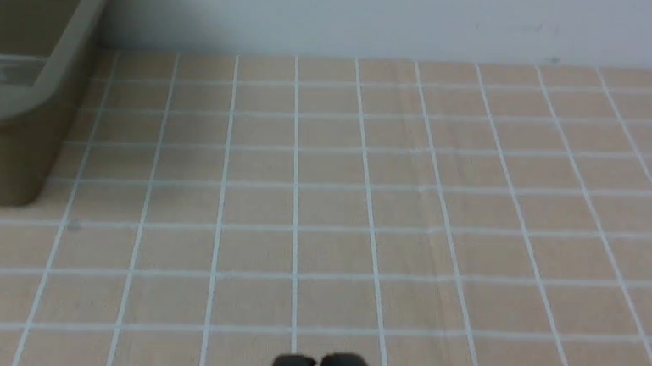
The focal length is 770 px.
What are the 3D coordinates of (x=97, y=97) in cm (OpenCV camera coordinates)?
(-17.1, -6.5, 57.5)

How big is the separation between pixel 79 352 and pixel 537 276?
266 millimetres

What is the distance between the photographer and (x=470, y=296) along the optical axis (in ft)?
1.464

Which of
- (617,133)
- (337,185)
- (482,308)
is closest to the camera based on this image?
(482,308)

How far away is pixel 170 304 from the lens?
0.428 m

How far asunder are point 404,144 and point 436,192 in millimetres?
54

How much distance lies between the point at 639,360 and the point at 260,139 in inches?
11.03

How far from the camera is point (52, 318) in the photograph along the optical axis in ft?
1.364

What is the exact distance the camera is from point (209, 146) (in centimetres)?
53.9

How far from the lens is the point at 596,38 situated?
2.056 feet

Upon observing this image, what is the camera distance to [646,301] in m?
0.452

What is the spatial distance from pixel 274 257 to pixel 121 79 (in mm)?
223

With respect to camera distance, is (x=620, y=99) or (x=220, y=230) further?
(x=620, y=99)

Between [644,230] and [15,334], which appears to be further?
[644,230]

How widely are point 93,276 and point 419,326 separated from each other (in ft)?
0.620

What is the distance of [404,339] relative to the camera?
1.376 ft

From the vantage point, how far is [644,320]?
441mm

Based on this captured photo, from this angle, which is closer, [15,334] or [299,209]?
[15,334]

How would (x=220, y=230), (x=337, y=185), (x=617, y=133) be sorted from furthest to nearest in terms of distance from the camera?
(x=617, y=133)
(x=337, y=185)
(x=220, y=230)

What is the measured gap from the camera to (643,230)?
497 millimetres

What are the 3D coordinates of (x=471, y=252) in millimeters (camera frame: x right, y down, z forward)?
(89, 43, 473)

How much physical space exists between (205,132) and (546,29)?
28.2cm

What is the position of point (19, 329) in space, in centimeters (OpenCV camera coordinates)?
(-16.6, 8.0, 40.8)
